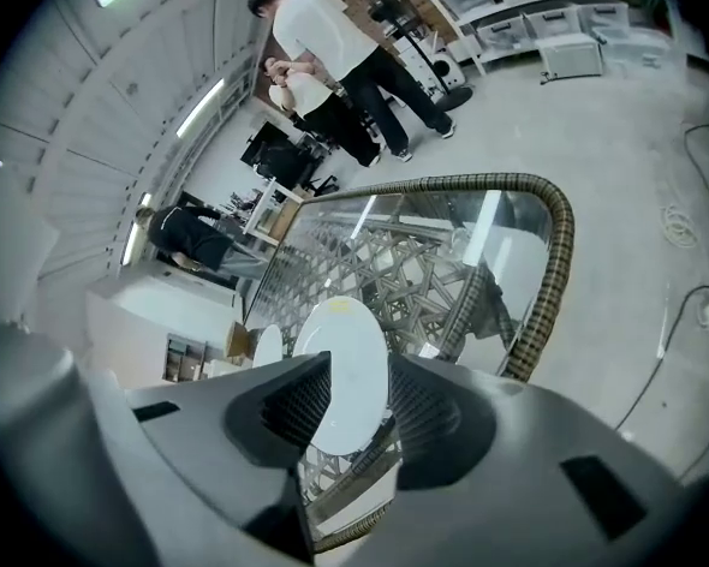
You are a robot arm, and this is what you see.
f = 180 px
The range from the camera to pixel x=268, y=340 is 32.9 centimetres.
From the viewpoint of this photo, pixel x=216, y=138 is 286.1 centimetres away.
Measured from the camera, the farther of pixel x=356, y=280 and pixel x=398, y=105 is pixel x=398, y=105.
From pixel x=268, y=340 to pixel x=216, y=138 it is 520.3 centimetres.
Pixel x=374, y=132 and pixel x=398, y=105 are 69.0 centimetres apart.
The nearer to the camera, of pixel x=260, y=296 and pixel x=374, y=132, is pixel x=260, y=296.
